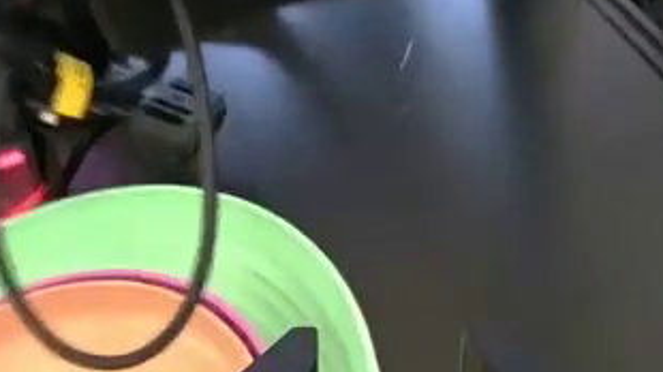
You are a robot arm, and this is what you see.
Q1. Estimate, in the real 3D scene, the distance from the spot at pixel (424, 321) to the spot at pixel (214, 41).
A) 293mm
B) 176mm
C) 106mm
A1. A

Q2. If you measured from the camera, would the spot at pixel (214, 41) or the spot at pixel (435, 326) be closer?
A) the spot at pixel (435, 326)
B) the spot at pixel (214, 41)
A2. A

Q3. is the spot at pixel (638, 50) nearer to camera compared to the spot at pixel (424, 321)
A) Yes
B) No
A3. B

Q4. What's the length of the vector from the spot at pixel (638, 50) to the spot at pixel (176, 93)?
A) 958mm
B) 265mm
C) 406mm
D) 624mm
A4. B

